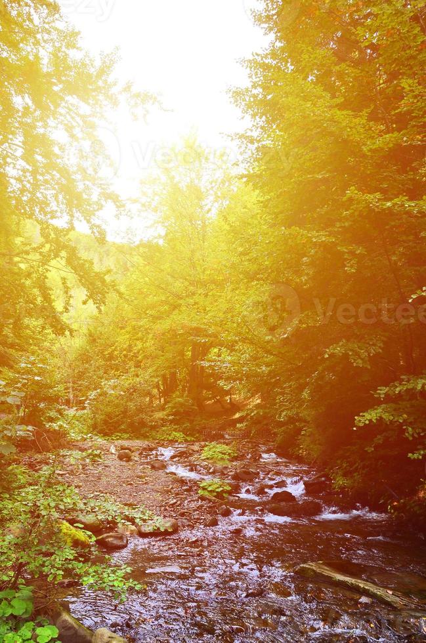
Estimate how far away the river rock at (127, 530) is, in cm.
629.7
